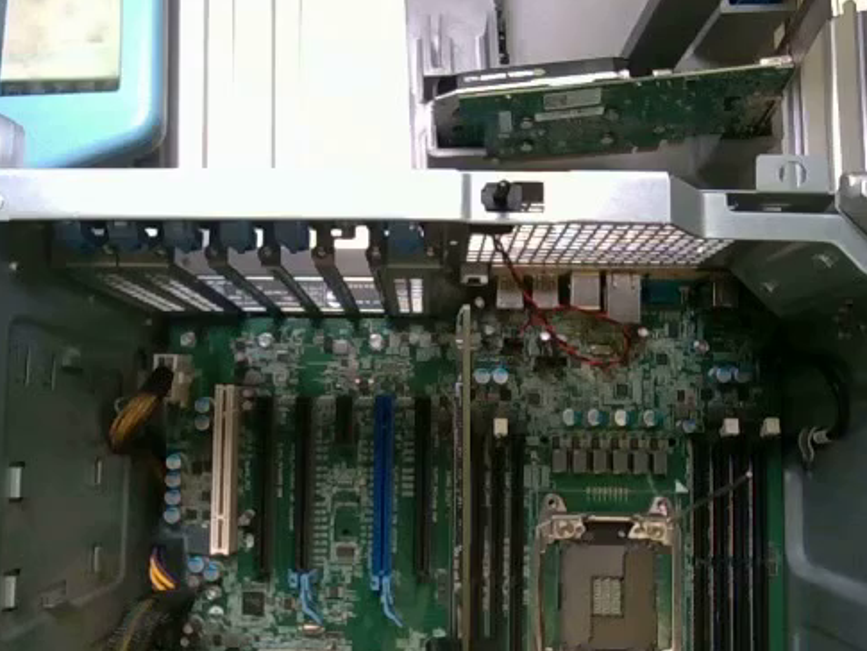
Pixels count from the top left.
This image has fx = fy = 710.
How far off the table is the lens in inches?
roughly 14.8 inches
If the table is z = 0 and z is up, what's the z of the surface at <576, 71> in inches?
roughly 3.2 inches
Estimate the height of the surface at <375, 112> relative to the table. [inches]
roughly 0.0 inches
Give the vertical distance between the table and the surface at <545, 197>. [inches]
roughly 6.4 inches
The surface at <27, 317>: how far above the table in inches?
roughly 5.1 inches
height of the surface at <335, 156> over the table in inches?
roughly 0.0 inches
